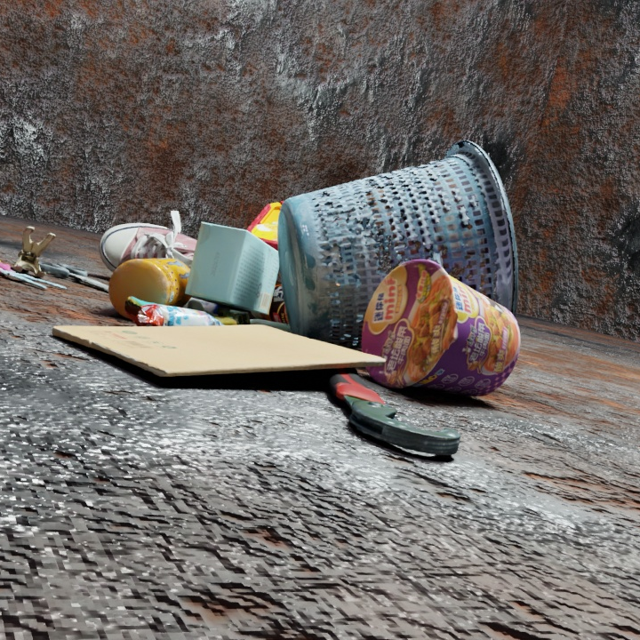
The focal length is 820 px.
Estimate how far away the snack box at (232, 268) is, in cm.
87.4
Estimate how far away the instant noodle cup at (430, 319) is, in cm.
69.1
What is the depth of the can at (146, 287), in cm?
82.2
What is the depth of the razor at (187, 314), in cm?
75.4
